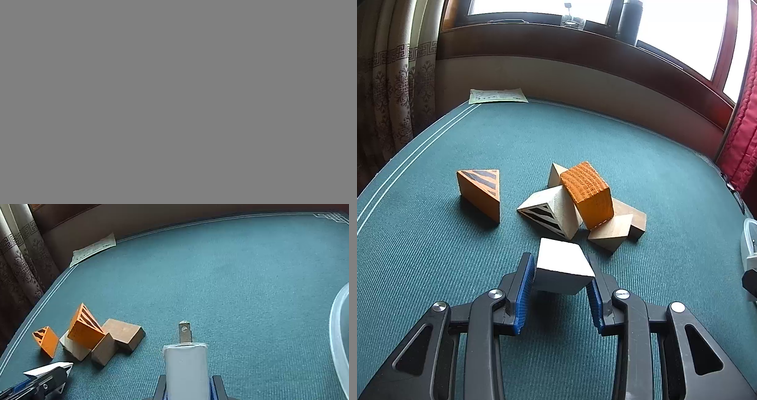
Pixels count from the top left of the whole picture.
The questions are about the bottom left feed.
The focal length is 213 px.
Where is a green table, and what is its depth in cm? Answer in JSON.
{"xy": [260, 290], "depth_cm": 25.8}
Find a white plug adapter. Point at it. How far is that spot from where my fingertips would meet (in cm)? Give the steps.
Where the fingertips would meet: at (194, 385), depth ≈ 12.9 cm
White plug adapter: at (187, 387), depth ≈ 10.0 cm
Ahead = object depth - fingertip depth = 10.0 - 12.9 = -2.9 cm
Right of the fingertips ≈ -0.4 cm
Down from the fingertips ≈ -0.7 cm
Straight-line distance = √(ahead² + right² + down²) = √((-2.9)² + (-0.4)² + (-0.7)²) = 3.0 cm
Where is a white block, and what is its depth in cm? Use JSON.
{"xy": [45, 371], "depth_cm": 18.9}
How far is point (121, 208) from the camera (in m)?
0.549
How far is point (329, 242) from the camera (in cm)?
31.1
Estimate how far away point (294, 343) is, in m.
0.191
